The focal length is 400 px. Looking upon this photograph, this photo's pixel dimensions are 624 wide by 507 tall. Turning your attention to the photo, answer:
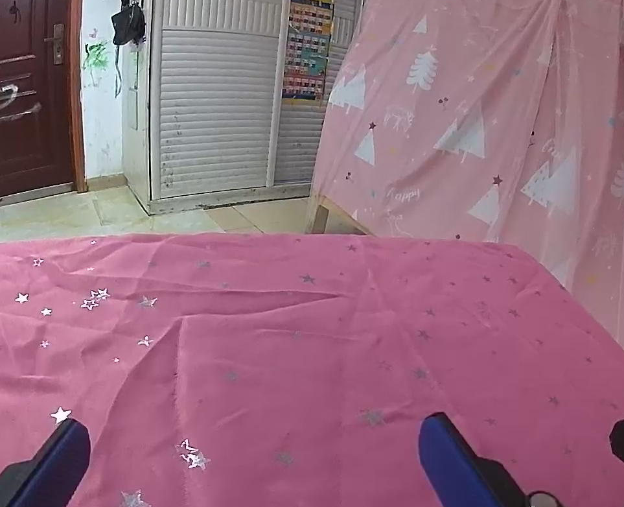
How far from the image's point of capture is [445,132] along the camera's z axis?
55.82 inches

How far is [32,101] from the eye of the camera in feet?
6.195

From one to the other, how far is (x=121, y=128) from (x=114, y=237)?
2.385m

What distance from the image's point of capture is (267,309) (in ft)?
0.834

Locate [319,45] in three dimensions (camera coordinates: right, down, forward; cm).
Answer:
(8.7, -130.0, 225.1)

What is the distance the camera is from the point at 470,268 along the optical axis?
36.9 cm

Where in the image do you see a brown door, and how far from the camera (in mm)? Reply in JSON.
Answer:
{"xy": [16, 56], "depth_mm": 1702}

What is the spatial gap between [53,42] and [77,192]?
3.391ft

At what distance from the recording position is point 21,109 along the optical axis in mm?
1866

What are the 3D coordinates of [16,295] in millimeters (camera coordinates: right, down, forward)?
(-202, 23, 218)

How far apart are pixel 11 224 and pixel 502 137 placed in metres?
2.440

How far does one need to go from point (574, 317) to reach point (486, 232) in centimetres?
106.7

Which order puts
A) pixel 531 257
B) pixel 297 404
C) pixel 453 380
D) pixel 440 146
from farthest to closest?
pixel 440 146, pixel 531 257, pixel 453 380, pixel 297 404

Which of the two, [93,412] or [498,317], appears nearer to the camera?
[93,412]

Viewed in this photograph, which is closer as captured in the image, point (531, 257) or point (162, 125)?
point (531, 257)

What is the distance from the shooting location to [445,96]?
55.07 inches

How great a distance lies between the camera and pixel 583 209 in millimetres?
1055

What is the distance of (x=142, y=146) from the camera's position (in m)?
1.980
